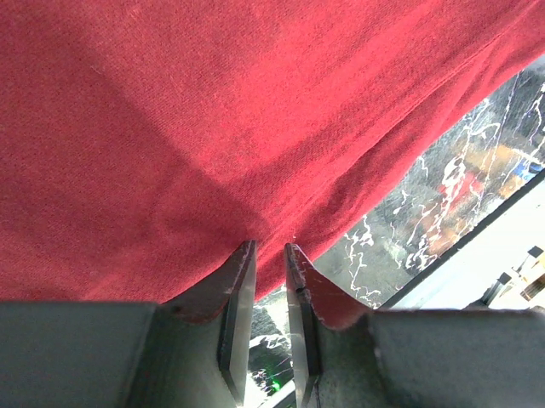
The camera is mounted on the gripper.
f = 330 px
How far are you from the maroon cloth at x=174, y=131? Measure from the fingertips.
Options: 67mm | 139mm | 32mm | 290mm
-> 67mm
